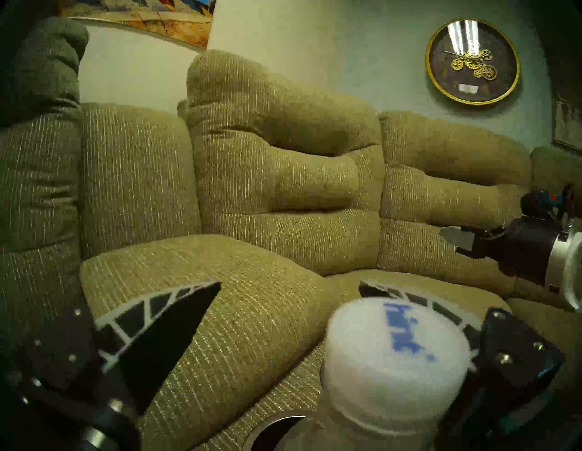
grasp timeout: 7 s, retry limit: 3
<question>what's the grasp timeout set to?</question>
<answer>7 s</answer>
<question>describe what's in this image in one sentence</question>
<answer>A wrist-camera view shows a white-topped object with blue lettering between two dark gripper fingers, in front of a striped greenish-tan sofa, with another robot gripper at right and framed decor on the wall.</answer>
<question>What's the distance from my viewpoint to the surface at x=332, y=43? Answer in a sentence.</question>
<answer>The surface at x=332, y=43 is at a depth of 137.0 centimetres.</answer>
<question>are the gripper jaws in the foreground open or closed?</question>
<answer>The gripper jaws are open, with a wide gap between them.</answer>
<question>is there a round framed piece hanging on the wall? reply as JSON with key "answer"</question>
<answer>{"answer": "yes"}</answer>
